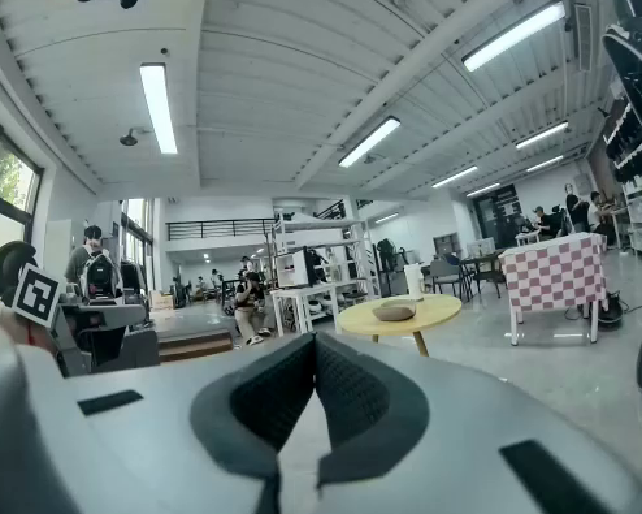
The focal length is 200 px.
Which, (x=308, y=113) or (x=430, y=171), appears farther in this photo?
(x=430, y=171)

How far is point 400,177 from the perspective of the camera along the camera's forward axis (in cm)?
450.7

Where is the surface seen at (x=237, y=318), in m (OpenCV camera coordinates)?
(-1.411, 1.057, 3.129)

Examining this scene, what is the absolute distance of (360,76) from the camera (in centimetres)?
161.0

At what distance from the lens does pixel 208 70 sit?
1.198 meters

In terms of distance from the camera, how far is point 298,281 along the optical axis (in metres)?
2.336

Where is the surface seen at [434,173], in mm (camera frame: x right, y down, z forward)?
(3043, -2152, 4521)

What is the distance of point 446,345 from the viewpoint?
1.728 m

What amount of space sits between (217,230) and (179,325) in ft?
15.081

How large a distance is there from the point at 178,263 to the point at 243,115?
7.371m

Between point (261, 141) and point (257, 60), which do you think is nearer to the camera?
point (257, 60)

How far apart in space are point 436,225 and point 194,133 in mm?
5555

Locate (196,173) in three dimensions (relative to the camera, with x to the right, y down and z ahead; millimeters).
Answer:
(-1952, -1278, 2584)

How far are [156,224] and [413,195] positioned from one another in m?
9.043

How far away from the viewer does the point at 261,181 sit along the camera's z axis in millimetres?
3674

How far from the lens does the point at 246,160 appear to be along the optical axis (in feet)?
9.527

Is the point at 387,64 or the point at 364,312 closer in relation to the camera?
the point at 364,312

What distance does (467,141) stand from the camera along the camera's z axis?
307.3 centimetres

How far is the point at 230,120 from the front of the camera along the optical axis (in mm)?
1937

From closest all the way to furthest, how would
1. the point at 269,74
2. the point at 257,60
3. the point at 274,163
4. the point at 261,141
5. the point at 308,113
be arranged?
the point at 257,60 → the point at 269,74 → the point at 308,113 → the point at 261,141 → the point at 274,163

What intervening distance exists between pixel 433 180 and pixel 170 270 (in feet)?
32.256

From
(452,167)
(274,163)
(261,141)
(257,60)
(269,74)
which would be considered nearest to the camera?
(257,60)

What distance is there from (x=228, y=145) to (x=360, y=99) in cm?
193.3
